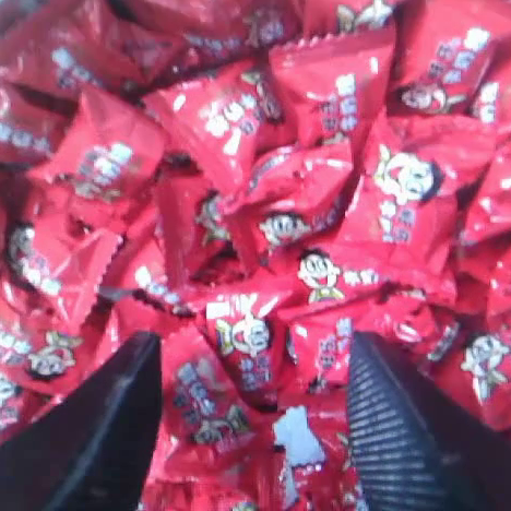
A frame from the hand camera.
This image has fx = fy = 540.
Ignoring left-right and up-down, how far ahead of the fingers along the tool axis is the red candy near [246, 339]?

1.5 centimetres

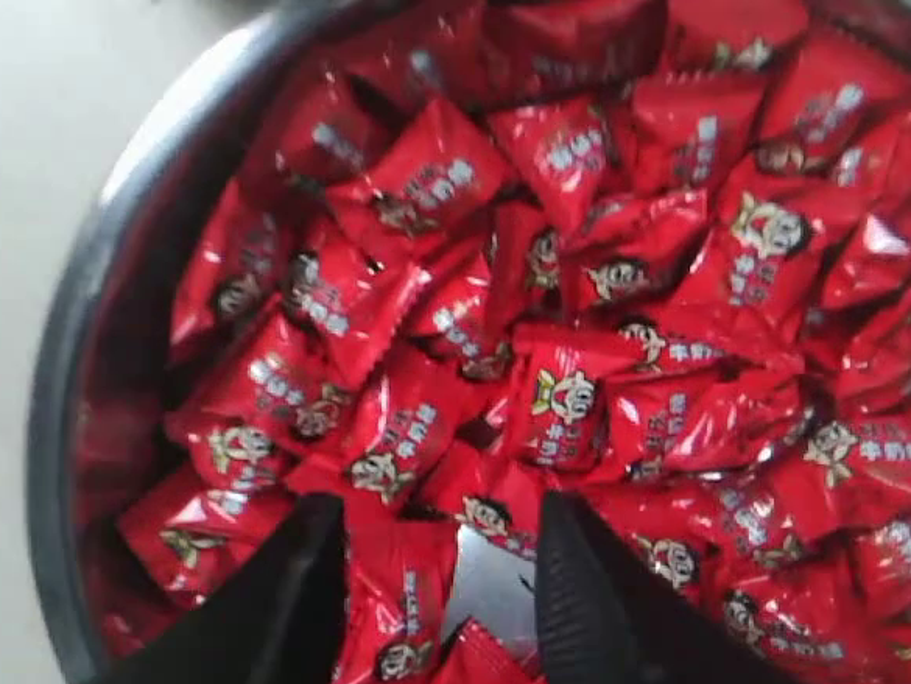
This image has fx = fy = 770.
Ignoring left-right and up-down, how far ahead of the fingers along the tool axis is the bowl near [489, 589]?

5.5 centimetres

